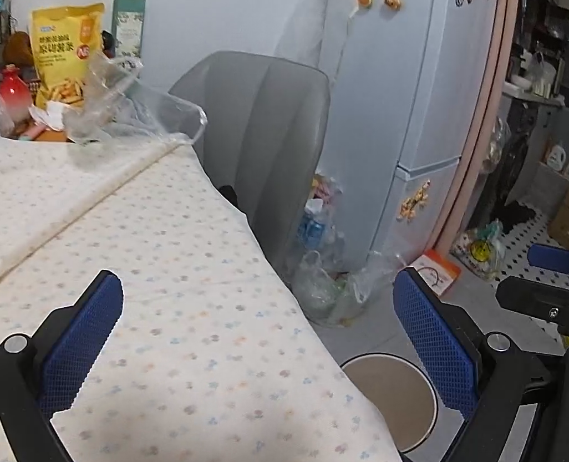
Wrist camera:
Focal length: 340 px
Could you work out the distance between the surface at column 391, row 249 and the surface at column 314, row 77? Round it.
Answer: 80cm
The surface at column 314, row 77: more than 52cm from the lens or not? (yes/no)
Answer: Yes
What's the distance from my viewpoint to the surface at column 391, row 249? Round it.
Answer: 131cm
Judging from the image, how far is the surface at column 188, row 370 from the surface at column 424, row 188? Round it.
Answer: 115cm
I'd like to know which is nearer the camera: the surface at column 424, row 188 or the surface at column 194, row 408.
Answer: The surface at column 194, row 408
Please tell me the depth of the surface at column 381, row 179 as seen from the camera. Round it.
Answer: 119cm
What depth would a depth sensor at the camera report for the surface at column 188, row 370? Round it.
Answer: 27cm
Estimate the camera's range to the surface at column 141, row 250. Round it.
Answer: 38cm
